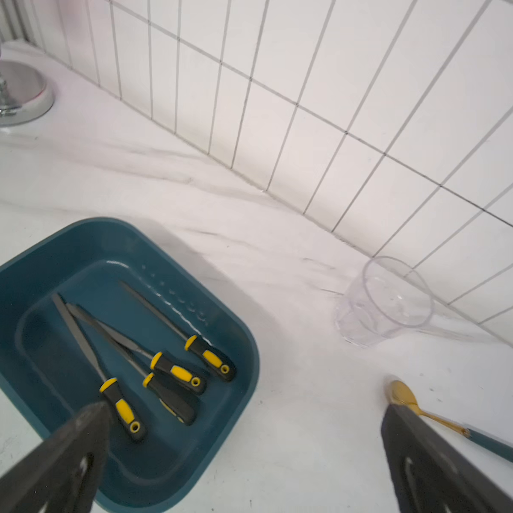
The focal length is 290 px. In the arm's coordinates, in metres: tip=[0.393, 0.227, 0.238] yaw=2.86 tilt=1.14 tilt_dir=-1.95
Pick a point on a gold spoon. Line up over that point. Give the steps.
Gold spoon: pixel (469, 431)
Spot straight below the gripper: (204, 462)
Gap right in the picture ≈ 0.311 m
Gap up in the picture ≈ 0.041 m
Picture right, in the arm's axes = (cos(yaw), sin(yaw)) = (cos(2.86), sin(2.86)) = (-0.961, 0.278)
Picture up, in the arm's axes = (-sin(yaw), cos(yaw)) = (-0.278, -0.961)
Move = gap right · picture right + gap up · picture up = 0.311 · (-0.961, 0.278) + 0.041 · (-0.278, -0.961) = (-0.310, 0.047) m
New position = tip + move = (0.393, 0.227) + (-0.310, 0.047) = (0.083, 0.274) m
Distance to move = √((-0.310)² + 0.047²) = 0.314 m
Lined up to begin with (within 0.02 m)? 0.314 ≥ 0.02, so no
